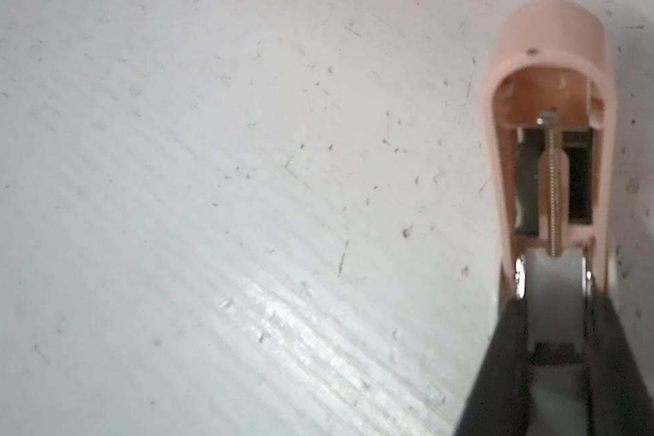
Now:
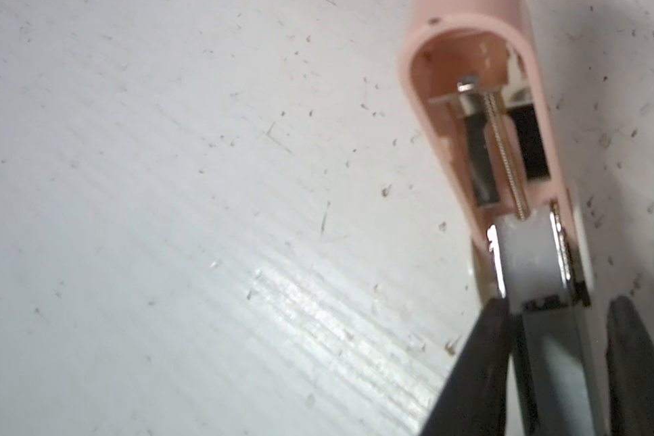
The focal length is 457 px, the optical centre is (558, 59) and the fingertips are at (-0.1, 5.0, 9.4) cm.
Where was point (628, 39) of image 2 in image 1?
out of view
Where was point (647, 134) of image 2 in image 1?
out of view
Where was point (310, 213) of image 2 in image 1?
[327, 252]
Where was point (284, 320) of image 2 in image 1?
[297, 365]
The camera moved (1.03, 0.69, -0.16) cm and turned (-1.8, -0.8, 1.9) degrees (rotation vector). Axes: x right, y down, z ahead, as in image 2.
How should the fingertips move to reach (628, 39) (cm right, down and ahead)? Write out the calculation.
Match in image 1: out of view, so can't triangulate
Depth by eye: about 13.8 cm
Right of the camera = (x - centre x) * depth / focal length = (628 - 558) * 13.8 / 457 = 2.1 cm
Down from the camera = (y - centre y) * depth / focal length = (39 - 59) * 13.8 / 457 = -0.6 cm
Offset = (right, down, depth) - fingertips = (2.1, -0.6, 13.8) - (-0.1, 5.0, 9.4) = (2.2, -5.6, 4.4) cm
If I closed now, would that point be between the fingertips? no
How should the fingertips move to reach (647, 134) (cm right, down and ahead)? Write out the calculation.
Match in image 1: out of view, so can't triangulate
Depth by eye: about 13.0 cm
Right of the camera = (x - centre x) * depth / focal length = (647 - 558) * 13.0 / 457 = 2.5 cm
Down from the camera = (y - centre y) * depth / focal length = (134 - 59) * 13.0 / 457 = 2.1 cm
Offset = (right, down, depth) - fingertips = (2.5, 2.1, 13.0) - (-0.1, 5.0, 9.4) = (2.6, -2.9, 3.6) cm
If I closed now, would that point be between the fingertips? no
